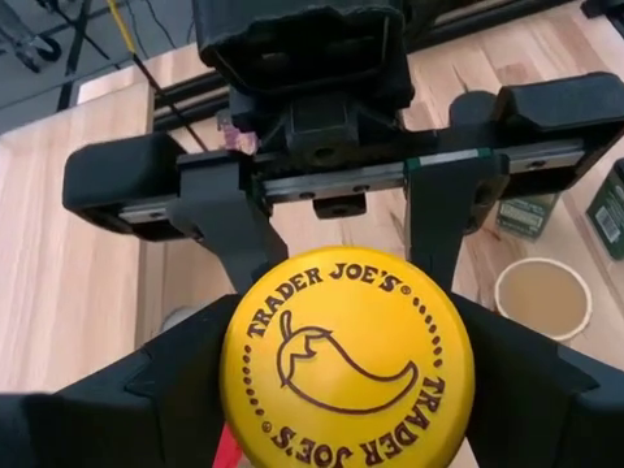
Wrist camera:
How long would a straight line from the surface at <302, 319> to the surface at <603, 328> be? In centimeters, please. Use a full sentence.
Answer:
As the crow flies, the surface at <302, 319> to the surface at <603, 328> is 37.8 centimeters.
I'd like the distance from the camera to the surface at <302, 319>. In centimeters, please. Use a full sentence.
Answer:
From the lens, the surface at <302, 319> is about 8.0 centimeters away.
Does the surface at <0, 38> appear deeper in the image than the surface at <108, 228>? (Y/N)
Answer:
Y
